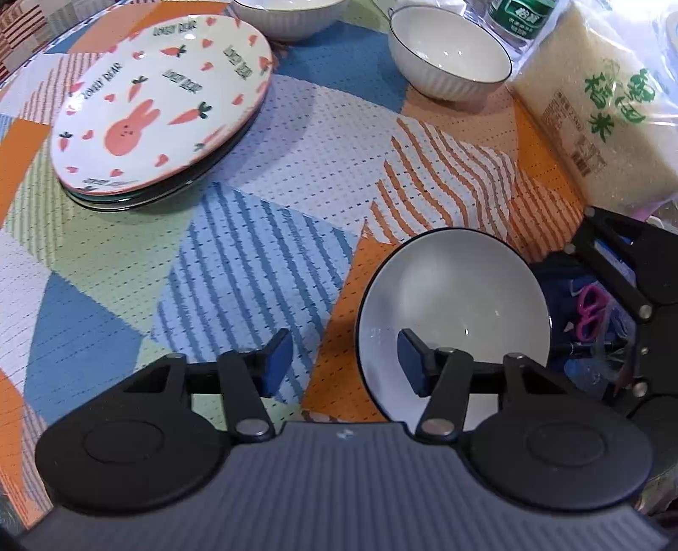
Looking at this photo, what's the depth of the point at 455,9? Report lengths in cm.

Looks like 26.7 centimeters.

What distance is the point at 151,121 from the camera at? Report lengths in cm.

Estimated at 20.1 centimeters.

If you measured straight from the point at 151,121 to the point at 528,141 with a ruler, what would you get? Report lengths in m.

My estimate is 0.347 meters.

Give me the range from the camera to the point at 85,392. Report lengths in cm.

Roughly 16.4 centimeters from the viewpoint.

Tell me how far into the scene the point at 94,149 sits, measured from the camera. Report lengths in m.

0.187 meters from the camera.

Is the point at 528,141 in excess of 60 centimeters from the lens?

nope

